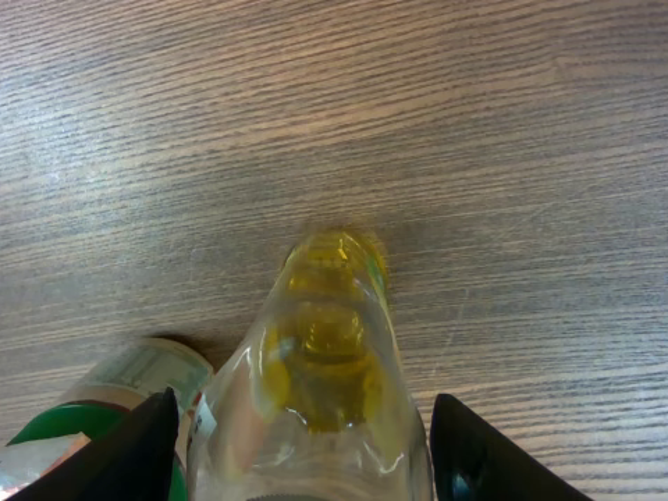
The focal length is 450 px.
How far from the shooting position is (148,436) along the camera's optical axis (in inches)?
2.98

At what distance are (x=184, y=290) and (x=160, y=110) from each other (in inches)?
3.17

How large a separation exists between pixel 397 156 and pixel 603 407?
145 millimetres

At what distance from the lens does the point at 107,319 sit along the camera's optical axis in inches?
8.31

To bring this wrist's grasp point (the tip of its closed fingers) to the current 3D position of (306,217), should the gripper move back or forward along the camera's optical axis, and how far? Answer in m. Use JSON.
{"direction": "forward", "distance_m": 0.101}

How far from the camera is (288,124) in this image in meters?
0.187

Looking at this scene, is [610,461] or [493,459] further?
[610,461]

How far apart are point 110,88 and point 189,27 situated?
0.043 metres

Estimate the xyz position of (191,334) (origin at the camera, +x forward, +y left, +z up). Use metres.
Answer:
(0.211, 0.068, -0.040)

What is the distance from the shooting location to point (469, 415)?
82 millimetres

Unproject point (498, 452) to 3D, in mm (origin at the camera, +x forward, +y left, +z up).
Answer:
(69, -25, -30)

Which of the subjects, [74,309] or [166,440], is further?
[74,309]

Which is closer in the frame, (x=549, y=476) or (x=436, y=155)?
(x=549, y=476)

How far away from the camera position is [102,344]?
214mm

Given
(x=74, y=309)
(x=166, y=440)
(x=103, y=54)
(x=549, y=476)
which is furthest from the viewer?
(x=74, y=309)

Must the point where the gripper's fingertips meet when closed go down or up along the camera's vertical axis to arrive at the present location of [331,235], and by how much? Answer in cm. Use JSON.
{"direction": "up", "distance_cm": 4.1}

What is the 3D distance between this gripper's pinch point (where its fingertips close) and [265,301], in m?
0.112

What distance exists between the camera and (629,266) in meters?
0.194

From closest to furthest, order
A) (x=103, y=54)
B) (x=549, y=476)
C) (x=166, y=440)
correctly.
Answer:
(x=549, y=476) → (x=166, y=440) → (x=103, y=54)

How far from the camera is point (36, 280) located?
0.208 metres

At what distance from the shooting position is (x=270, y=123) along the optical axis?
18.7 cm

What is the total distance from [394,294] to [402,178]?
1.99 inches

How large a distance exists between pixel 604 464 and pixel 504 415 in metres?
0.052

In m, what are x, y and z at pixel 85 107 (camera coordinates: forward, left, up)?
(0.189, 0.109, 0.062)

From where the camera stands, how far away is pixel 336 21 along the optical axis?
0.177 meters

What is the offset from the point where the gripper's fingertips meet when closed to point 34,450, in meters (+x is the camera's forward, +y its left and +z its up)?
(0.026, 0.077, -0.022)

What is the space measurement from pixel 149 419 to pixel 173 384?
10.9 centimetres
